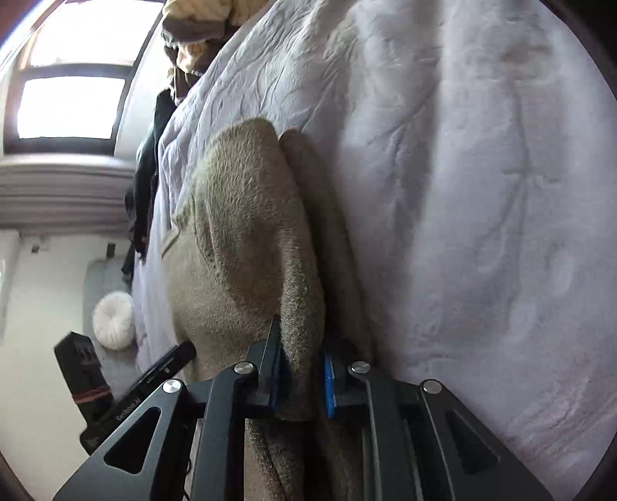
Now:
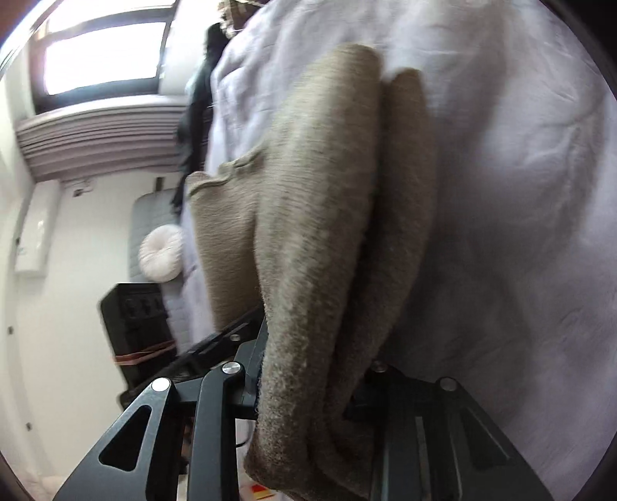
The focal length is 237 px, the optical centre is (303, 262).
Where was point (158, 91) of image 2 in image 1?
[113, 154]
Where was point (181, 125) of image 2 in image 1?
[130, 189]
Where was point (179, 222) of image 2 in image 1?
[130, 290]
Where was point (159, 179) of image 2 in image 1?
[110, 246]
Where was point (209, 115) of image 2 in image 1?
[154, 183]
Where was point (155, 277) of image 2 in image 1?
[109, 344]
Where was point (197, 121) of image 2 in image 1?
[142, 186]
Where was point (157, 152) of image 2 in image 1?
[109, 217]
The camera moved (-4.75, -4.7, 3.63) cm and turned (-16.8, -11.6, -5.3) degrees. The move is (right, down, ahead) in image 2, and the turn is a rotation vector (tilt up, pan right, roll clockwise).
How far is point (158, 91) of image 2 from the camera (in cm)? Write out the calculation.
Same point in image 1: (113, 154)
Lens distortion: too large to triangulate
Estimated depth ≈ 107.4 cm
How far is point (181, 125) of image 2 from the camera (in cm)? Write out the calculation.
Same point in image 1: (130, 189)
Lens distortion: too large to triangulate
Estimated depth ≈ 69.6 cm
